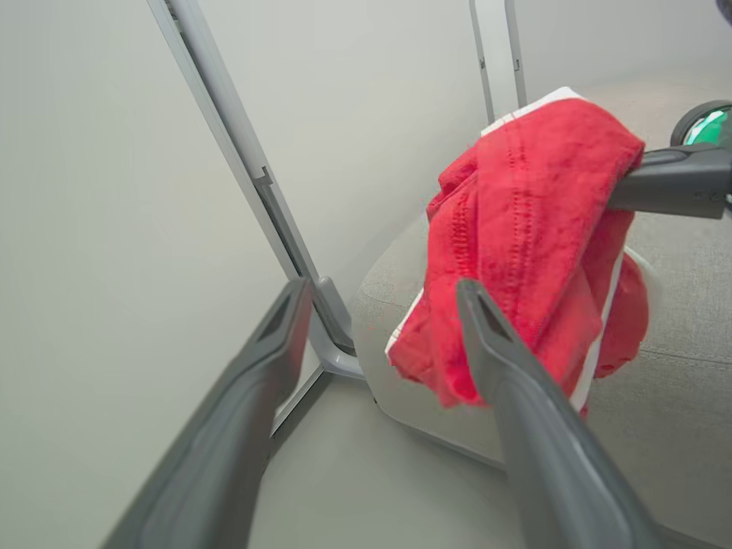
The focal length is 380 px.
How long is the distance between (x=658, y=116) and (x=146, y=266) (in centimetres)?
91.5

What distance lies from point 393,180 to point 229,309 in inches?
22.08

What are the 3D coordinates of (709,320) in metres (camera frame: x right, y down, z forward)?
(0.291, 0.040, 0.289)

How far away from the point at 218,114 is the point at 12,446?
53.7cm

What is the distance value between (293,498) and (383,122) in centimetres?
87.0

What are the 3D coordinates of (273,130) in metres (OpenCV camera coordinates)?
(-0.175, -0.275, 0.716)

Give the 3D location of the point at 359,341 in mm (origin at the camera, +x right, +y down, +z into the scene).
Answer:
(-9, 101, 572)

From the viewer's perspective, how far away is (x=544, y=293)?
141mm

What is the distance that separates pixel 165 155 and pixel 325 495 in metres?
0.624

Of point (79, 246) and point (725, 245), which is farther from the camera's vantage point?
point (79, 246)

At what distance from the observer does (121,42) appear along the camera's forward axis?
514 mm

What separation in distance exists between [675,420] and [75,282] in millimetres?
680

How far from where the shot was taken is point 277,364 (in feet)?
0.278

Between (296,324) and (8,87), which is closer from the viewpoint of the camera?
(296,324)

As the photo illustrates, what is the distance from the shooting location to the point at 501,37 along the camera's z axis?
1.343 metres

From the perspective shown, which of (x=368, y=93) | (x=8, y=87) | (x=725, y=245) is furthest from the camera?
(x=368, y=93)

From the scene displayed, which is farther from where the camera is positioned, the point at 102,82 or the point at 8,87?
the point at 102,82

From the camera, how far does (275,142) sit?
720mm

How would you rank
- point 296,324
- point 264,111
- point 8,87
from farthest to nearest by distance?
point 264,111 → point 8,87 → point 296,324

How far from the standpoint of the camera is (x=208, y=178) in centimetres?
62.7

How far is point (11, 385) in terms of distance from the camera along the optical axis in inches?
18.14

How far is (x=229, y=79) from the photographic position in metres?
0.637

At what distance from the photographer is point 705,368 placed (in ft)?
0.913
